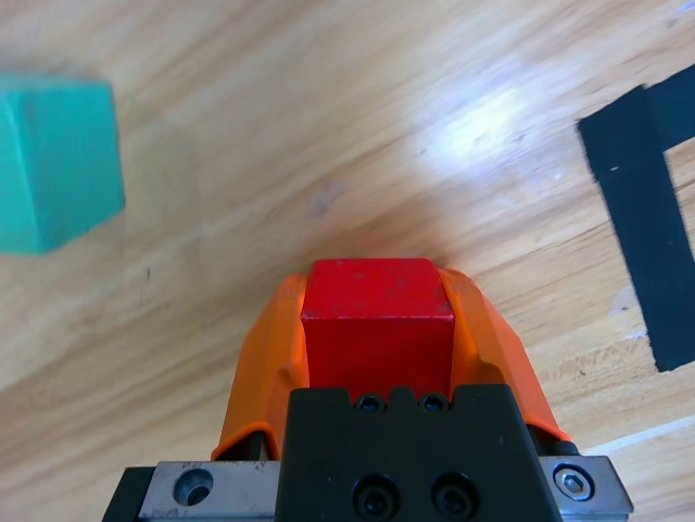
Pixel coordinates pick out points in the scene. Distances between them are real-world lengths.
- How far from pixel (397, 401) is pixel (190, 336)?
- approximately 4.3 inches
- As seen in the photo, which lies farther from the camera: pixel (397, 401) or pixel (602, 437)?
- pixel (602, 437)
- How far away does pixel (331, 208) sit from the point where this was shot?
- approximately 5.5 inches
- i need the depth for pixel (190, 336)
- approximately 6.5 inches
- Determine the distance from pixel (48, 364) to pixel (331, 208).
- approximately 5.4 inches
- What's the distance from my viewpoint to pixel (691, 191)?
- approximately 5.2 inches
